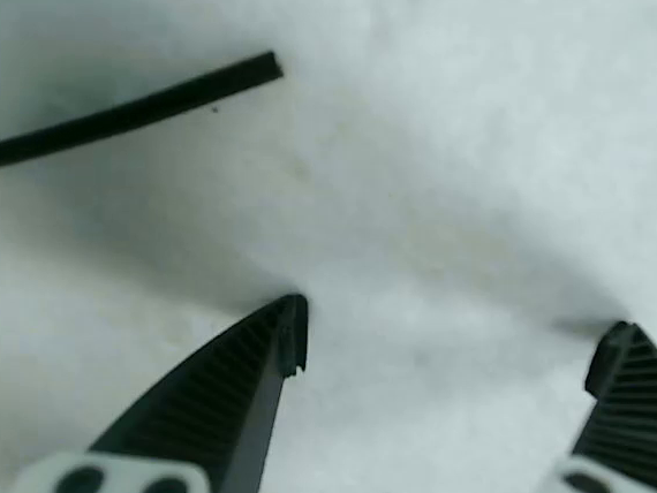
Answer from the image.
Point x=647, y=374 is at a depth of 3.8 inches.
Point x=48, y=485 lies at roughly 2.9 inches from the camera.
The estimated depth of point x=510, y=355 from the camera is 5.6 inches.
